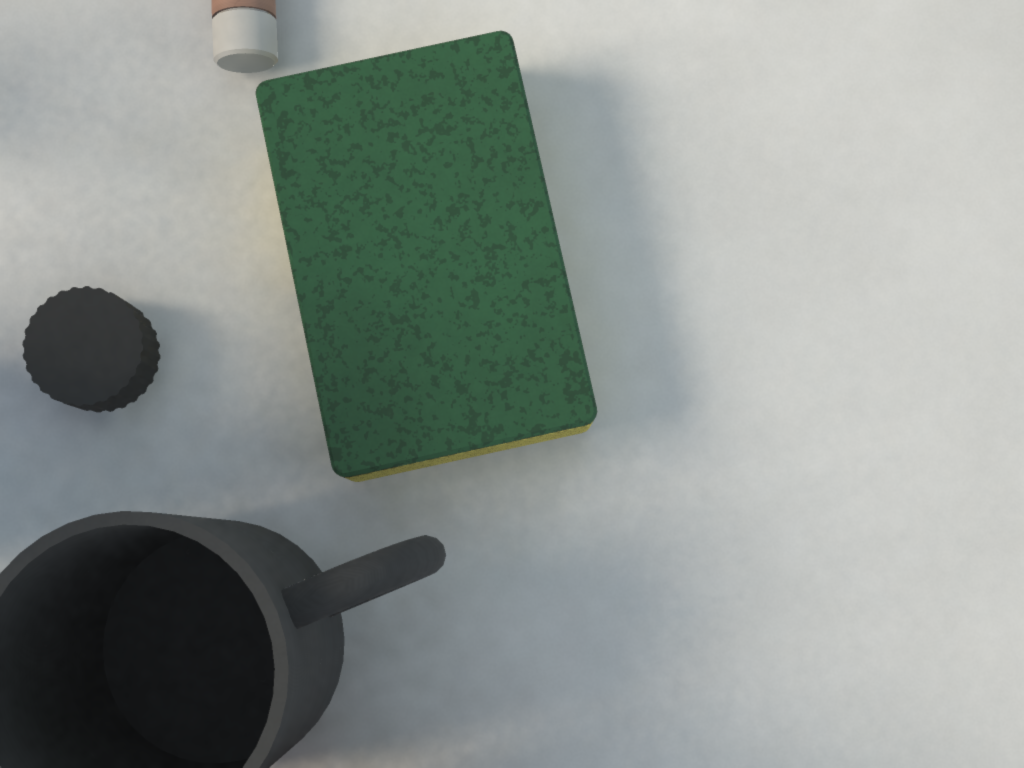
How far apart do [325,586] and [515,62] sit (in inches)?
6.22

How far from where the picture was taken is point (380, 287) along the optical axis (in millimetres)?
383

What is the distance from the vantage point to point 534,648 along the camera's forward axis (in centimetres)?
40.4

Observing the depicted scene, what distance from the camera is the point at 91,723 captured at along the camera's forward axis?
0.371m

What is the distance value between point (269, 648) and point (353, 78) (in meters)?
0.162

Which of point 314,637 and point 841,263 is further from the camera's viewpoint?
point 841,263

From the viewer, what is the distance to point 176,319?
415 millimetres

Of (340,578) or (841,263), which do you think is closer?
(340,578)

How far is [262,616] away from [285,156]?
13.0 cm

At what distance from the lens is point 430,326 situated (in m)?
0.382

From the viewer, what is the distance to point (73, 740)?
351 mm

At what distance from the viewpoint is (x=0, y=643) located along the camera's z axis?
32.0cm

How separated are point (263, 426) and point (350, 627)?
6.3 centimetres

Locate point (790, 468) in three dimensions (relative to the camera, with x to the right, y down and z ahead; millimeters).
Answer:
(81, 25, 409)

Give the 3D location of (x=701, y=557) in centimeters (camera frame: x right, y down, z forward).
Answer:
(5.5, 5.0, 40.7)

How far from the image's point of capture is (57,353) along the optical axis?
0.395 m
